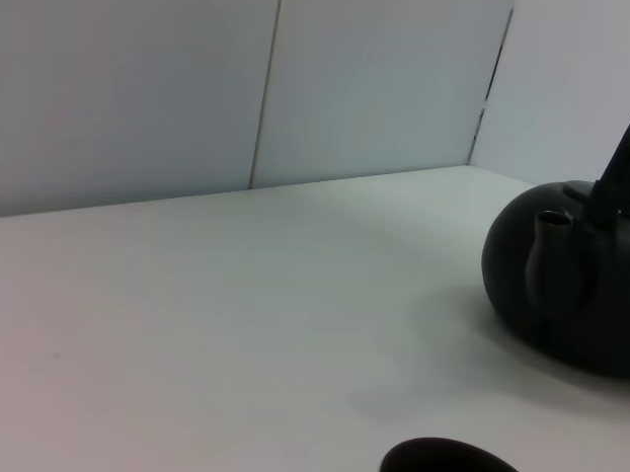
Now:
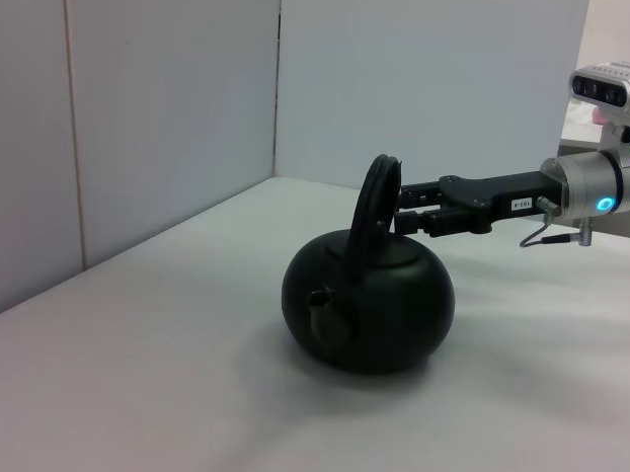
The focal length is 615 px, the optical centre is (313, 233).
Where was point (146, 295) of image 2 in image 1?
[311, 225]
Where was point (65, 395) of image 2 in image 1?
[202, 285]
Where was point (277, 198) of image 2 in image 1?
[470, 182]
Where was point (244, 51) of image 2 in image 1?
[474, 6]
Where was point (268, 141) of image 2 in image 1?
[472, 122]
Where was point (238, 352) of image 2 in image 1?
[412, 302]
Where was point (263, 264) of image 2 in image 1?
[450, 232]
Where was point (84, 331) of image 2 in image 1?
[238, 237]
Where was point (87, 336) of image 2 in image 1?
[240, 242]
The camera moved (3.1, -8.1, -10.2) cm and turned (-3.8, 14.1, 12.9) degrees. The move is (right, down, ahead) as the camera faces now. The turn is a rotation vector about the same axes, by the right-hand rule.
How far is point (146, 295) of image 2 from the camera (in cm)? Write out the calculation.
Match in image 1: (311, 225)
Lens distortion: small
Without the rotation = (311, 225) rotated by (3.8, -14.1, -12.9) degrees = (151, 201)
Disparity in y = 201 - 295 = -94 px
Pixels from centre = 201 - 233 = -32 px
Depth = (focal length * move down - pixels from centre * move ahead) / disparity = (615 * (-8.1) - (-32) * (-10.2)) / (-94) = (-4981.5 - 326.4) / (-94) = -5307.9 / (-94) = 56.5 cm
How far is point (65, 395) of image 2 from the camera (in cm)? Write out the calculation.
Match in image 1: (202, 285)
Lens distortion: small
Without the rotation = (202, 285) rotated by (3.8, -14.1, -12.9) degrees = (49, 290)
Disparity in y = 290 - 395 = -105 px
Pixels from centre = 290 - 233 = 57 px
Depth = (focal length * move down - pixels from centre * move ahead) / disparity = (615 * (-8.1) - 57 * (-10.2)) / (-105) = (-4981.5 - (-581.4)) / (-105) = -4400.1 / (-105) = 41.9 cm
